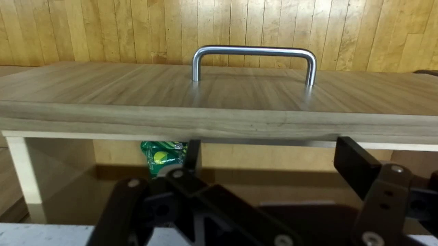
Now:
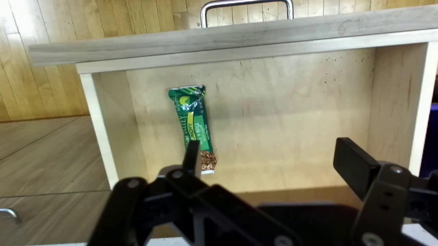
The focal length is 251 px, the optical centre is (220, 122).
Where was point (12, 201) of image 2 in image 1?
out of view
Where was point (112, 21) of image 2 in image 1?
out of view
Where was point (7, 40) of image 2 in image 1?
out of view
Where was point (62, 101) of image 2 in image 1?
[22, 46]
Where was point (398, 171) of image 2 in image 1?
on the gripper
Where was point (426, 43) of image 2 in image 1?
out of view
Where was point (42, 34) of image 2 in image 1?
out of view
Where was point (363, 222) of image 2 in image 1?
on the gripper
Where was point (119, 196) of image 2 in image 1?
on the gripper
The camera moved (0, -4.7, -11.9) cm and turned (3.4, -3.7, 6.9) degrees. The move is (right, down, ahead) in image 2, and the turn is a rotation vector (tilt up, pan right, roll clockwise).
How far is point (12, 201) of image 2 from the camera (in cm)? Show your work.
Match in image 1: out of view, so can't triangulate
Depth by eye: about 45.5 cm
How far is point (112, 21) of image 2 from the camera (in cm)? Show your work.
Match in image 1: out of view, so can't triangulate
Depth by eye: about 98.7 cm
